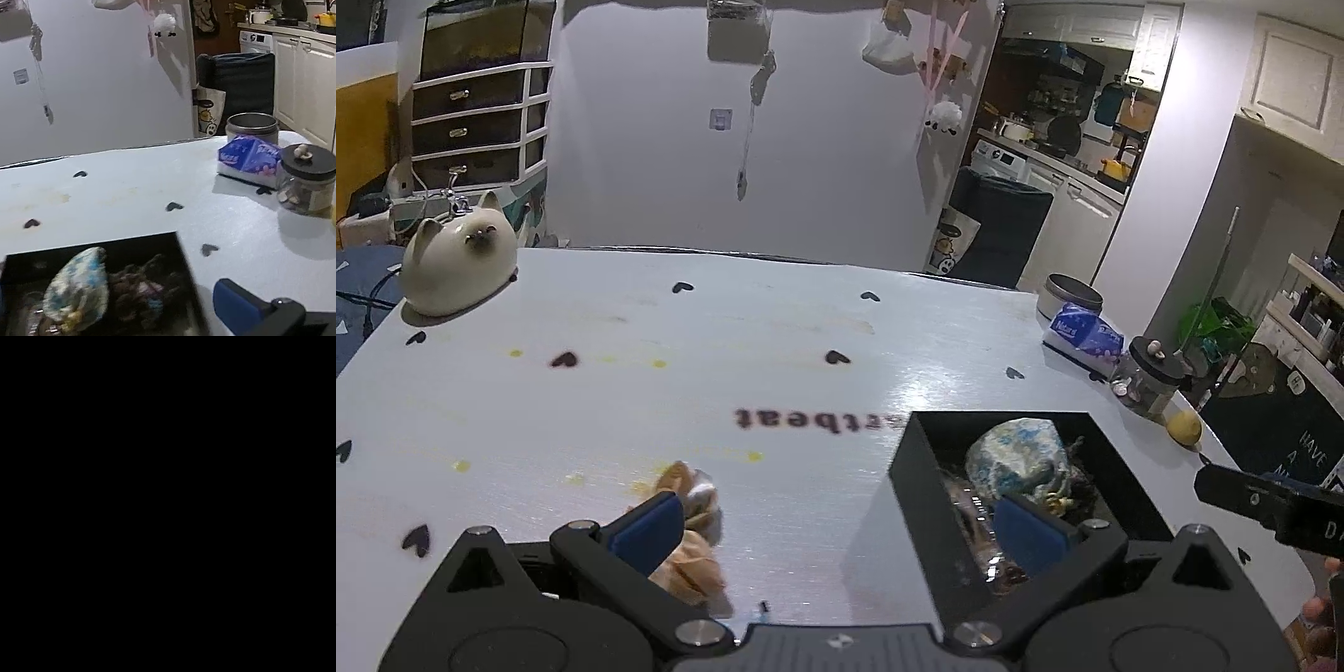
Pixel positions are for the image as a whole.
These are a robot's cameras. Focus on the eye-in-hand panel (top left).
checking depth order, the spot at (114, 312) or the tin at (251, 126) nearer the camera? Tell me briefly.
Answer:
The nearer one is the spot at (114, 312).
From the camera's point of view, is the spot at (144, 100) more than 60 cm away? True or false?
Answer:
True
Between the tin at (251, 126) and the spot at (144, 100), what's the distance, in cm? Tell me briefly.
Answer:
I get 73.2 cm.
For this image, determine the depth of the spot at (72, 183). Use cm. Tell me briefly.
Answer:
Its depth is about 62.3 cm.
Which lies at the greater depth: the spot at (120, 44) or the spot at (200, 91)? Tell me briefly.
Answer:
The spot at (200, 91) lies farther out.
